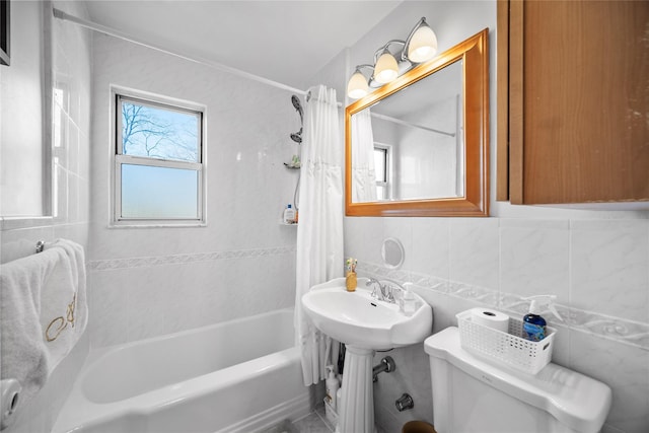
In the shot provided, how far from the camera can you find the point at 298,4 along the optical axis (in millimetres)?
1416

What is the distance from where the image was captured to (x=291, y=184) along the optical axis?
7.82ft

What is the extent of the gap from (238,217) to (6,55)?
1553mm

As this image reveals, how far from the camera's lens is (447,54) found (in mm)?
1164

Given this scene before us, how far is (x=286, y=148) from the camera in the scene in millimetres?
2346

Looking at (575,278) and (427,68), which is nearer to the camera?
(575,278)

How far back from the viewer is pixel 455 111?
1.15 meters

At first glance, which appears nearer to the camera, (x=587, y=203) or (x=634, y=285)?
(x=587, y=203)

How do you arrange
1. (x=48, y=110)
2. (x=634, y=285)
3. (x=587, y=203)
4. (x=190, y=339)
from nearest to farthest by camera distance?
(x=587, y=203) < (x=634, y=285) < (x=48, y=110) < (x=190, y=339)

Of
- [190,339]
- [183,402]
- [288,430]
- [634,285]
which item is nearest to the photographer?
[634,285]

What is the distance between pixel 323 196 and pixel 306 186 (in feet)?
0.42

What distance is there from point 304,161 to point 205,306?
138cm

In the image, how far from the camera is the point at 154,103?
6.32 ft

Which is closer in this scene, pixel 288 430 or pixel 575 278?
pixel 575 278

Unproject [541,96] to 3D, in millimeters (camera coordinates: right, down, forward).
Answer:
(401, -222, 475)

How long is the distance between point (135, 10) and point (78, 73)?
514mm

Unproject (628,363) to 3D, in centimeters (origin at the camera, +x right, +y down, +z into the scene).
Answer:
(86, 41, 72)

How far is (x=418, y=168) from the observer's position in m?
1.32

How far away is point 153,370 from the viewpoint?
1.75 metres

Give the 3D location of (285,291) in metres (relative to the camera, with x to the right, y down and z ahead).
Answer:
(-0.36, 0.70, 2.38)

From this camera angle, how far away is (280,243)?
7.71 feet

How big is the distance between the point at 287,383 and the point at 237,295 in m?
0.86

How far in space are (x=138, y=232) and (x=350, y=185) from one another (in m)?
1.51
